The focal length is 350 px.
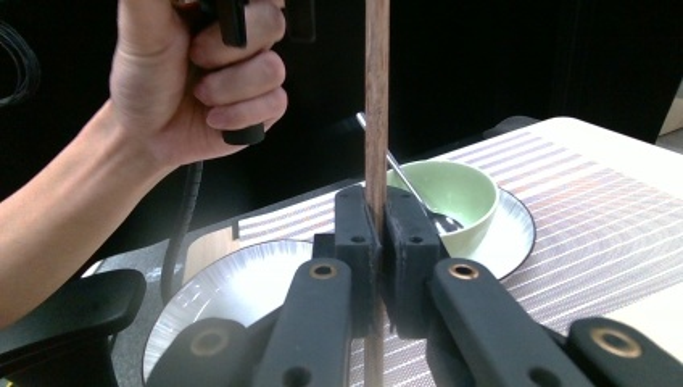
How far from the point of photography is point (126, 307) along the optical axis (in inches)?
13.88

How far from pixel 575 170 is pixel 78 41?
1.188 metres

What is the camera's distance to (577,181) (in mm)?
407

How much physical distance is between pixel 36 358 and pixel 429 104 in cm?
141.8

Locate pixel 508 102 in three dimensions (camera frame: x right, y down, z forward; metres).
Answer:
(0.781, -0.423, 1.615)

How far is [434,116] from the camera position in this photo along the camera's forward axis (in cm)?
150.6

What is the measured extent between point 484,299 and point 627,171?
45.9cm

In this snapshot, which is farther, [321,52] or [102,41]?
[321,52]

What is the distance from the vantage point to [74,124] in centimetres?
103.7

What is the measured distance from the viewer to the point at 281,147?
1.309 m

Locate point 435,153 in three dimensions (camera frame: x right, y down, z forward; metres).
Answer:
(0.440, -0.182, 1.607)

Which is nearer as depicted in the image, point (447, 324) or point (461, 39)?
point (447, 324)

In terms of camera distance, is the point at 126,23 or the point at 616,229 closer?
the point at 126,23

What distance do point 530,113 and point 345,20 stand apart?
97.5 centimetres

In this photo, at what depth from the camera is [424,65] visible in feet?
4.500

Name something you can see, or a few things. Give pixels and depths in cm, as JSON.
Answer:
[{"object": "small green bowl", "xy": [451, 192], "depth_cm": 36.7}, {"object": "stick", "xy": [376, 104], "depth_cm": 8.8}, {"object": "metal spoon", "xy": [447, 223], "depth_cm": 34.1}]

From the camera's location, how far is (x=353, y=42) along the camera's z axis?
3.999 ft

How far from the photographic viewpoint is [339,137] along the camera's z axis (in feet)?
4.514
